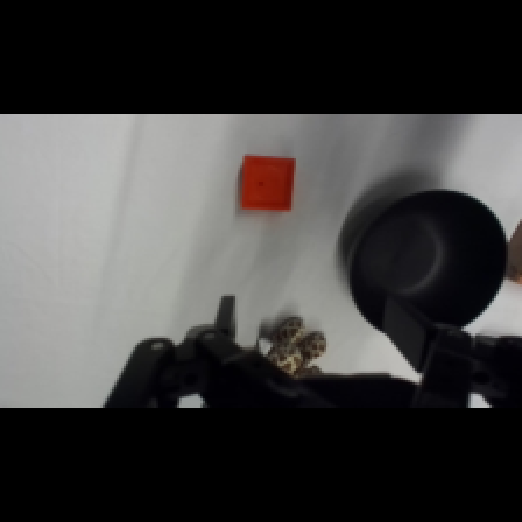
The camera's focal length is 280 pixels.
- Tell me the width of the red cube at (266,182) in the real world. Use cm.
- approx. 5.6 centimetres
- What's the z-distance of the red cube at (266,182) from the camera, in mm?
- approx. 305 millimetres
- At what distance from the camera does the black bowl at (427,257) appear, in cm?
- approx. 37.1 centimetres
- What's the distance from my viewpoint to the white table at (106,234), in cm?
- approx. 36.7 centimetres
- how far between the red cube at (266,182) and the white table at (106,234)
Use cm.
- approx. 22.3 centimetres
